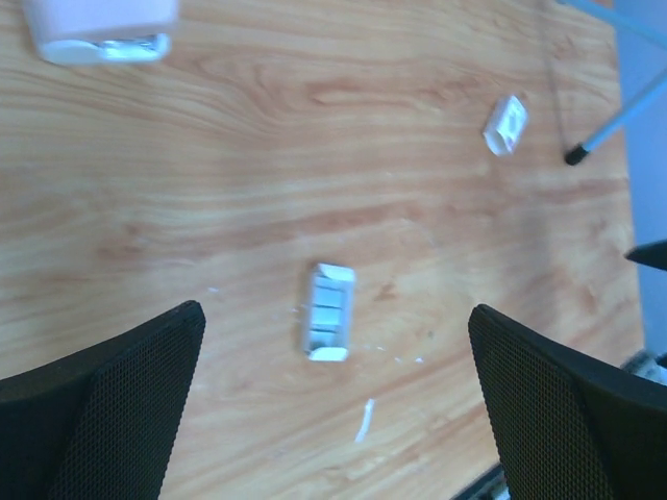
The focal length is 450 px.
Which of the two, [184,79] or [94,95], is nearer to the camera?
[94,95]

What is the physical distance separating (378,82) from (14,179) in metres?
0.26

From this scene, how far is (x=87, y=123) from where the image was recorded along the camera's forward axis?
9.39 inches

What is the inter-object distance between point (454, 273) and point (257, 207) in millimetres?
206

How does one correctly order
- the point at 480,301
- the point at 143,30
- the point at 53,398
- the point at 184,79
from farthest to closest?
the point at 480,301, the point at 184,79, the point at 143,30, the point at 53,398

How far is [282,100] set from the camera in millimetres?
311

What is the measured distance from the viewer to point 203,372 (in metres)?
0.27

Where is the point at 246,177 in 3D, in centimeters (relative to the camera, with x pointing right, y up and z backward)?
(-5.6, 4.7, -29.3)

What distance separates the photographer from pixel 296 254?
1.030 feet

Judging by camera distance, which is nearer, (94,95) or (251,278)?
(94,95)

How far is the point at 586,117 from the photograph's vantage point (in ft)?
1.90

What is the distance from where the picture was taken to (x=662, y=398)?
0.07 metres

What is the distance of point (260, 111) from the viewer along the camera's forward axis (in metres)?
0.30

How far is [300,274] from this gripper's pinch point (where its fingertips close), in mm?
168

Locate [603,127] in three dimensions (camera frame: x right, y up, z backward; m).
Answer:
(0.303, 0.137, -0.499)

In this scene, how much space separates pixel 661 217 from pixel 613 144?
14.7cm

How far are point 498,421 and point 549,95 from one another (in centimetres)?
51.0

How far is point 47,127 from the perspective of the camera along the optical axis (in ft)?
0.75

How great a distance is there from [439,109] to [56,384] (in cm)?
39.0

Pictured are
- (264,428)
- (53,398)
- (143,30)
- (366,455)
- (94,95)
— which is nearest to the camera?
(53,398)

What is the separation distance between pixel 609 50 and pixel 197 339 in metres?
0.72

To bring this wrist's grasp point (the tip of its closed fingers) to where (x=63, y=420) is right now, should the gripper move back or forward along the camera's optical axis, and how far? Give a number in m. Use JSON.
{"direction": "back", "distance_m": 0.075}

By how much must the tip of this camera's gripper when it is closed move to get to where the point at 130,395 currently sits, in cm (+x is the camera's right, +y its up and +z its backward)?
(-4.4, -1.2, 5.2)

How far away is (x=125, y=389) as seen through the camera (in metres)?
0.10

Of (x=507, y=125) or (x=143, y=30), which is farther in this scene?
(x=507, y=125)

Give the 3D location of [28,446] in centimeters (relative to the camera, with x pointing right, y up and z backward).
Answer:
(-4.5, -2.9, -6.6)

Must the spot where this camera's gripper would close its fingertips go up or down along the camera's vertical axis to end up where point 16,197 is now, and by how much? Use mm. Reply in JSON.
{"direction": "up", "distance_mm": 46}
